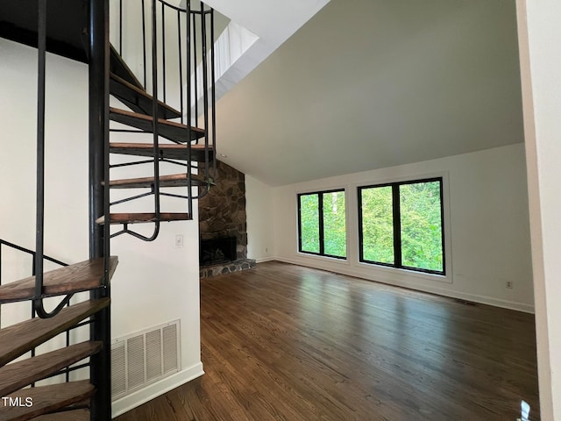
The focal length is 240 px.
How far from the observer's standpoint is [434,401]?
1.76 metres

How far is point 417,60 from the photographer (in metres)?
2.43

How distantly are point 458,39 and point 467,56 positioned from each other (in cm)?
23

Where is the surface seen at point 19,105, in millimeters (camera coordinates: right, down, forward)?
(-1567, -629, 1444)

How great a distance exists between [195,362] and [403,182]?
421 centimetres

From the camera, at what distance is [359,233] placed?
16.8 ft

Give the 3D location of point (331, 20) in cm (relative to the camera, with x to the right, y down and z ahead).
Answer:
(48, -179, 226)

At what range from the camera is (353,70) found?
2732 millimetres

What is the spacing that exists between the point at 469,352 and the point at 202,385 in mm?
2493

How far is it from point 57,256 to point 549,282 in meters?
2.22

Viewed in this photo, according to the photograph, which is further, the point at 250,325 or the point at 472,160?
the point at 472,160

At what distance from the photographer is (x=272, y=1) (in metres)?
1.11

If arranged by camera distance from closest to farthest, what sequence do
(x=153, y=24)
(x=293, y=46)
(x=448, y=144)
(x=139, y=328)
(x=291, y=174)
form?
(x=153, y=24)
(x=139, y=328)
(x=293, y=46)
(x=448, y=144)
(x=291, y=174)

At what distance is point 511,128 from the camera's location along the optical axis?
2.97 metres

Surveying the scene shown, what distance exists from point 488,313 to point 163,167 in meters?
4.22

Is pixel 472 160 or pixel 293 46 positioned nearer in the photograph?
pixel 293 46

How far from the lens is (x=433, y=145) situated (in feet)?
11.9

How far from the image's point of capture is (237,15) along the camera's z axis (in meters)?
1.19

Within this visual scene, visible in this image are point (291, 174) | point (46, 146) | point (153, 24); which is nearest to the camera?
point (153, 24)

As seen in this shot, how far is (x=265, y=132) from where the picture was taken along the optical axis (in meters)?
4.61

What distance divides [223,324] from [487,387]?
2633 millimetres

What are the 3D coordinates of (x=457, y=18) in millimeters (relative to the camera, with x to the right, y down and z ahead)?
(1478, -1603, 2012)

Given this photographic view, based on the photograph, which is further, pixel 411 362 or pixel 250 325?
pixel 250 325
